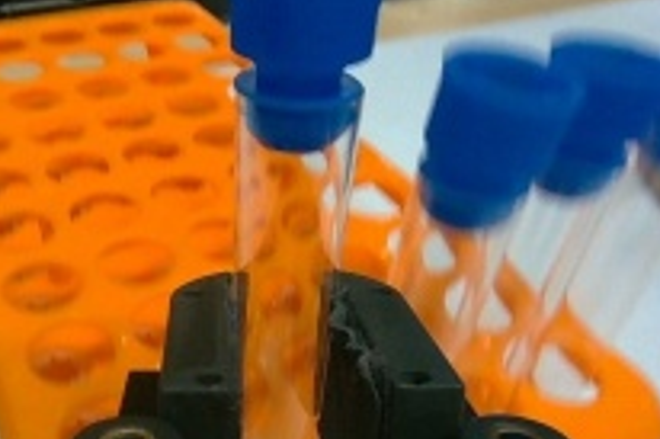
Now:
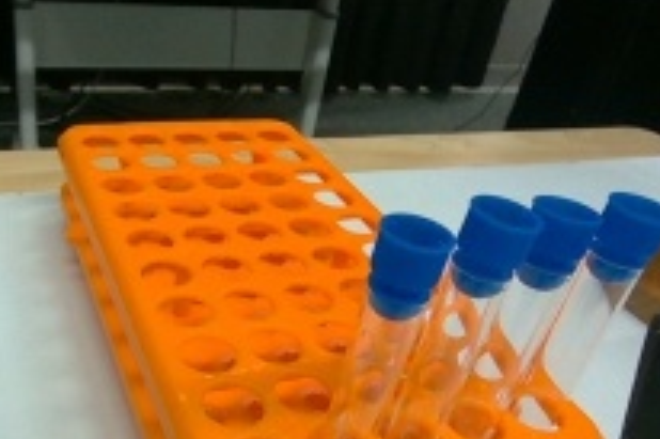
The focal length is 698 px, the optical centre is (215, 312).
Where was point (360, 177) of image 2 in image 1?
hidden
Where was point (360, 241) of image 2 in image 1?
hidden
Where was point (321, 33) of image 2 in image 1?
out of view
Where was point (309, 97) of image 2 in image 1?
out of view
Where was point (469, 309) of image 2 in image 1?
[457, 251]
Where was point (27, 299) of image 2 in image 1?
out of view
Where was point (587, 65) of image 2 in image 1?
out of view
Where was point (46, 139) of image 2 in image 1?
out of view
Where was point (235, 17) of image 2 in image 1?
out of view
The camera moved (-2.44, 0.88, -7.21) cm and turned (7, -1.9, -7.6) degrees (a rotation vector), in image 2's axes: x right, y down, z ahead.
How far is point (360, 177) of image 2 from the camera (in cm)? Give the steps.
In image 1: hidden, so can't triangulate
Estimated depth ~ 44.8 cm
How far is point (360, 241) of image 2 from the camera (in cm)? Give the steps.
In image 1: hidden, so can't triangulate
Estimated depth ~ 28.0 cm
